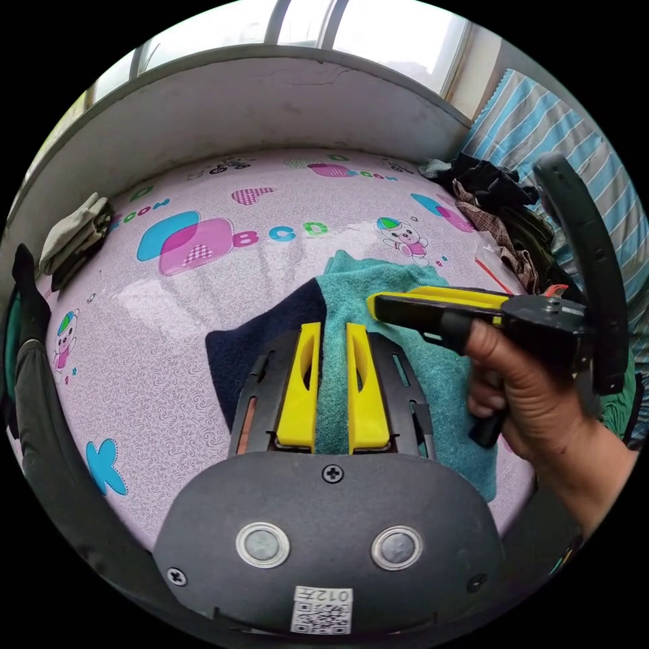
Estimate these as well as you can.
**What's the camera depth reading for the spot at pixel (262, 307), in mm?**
242

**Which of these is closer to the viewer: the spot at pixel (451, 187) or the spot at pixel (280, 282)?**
spot at pixel (280, 282)

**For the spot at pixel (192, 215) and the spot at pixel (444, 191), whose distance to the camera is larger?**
spot at pixel (444, 191)

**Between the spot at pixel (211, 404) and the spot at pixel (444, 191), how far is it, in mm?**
1136

